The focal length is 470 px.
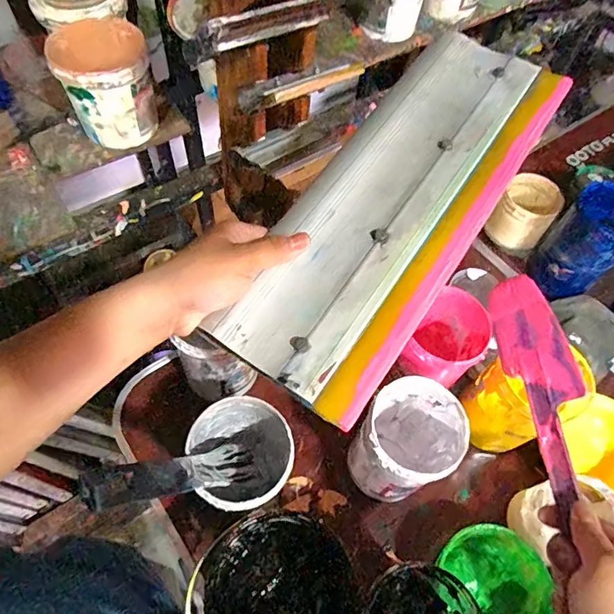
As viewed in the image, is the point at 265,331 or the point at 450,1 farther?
the point at 450,1

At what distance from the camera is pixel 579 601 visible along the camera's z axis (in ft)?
0.912

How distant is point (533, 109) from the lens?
0.391 meters

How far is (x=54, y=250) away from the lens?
0.630m

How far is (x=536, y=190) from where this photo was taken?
30.05 inches

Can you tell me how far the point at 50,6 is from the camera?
653 millimetres

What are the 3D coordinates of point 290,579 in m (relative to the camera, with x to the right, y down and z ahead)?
(-0.017, 0.278, 0.477)

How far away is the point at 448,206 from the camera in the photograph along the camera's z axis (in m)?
0.349

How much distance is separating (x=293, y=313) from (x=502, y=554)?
16.52 inches

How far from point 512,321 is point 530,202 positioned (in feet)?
1.458

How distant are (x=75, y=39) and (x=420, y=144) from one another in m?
0.547

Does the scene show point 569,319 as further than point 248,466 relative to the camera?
Yes

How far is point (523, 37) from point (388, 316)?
0.999m

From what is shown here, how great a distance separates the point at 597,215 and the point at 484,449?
36.0 cm

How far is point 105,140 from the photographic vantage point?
2.283ft

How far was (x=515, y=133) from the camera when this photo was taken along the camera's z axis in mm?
381

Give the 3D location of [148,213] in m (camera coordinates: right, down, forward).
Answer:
(-0.231, -0.137, 0.681)

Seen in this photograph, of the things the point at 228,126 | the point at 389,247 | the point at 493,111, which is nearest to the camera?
the point at 389,247

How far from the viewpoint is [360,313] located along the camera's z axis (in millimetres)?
312

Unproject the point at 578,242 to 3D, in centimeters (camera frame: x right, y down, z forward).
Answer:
(38.9, -9.2, 67.0)

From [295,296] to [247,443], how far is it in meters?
0.285

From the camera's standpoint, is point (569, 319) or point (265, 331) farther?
point (569, 319)

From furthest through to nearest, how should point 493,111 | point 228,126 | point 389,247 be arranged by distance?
point 228,126 → point 493,111 → point 389,247
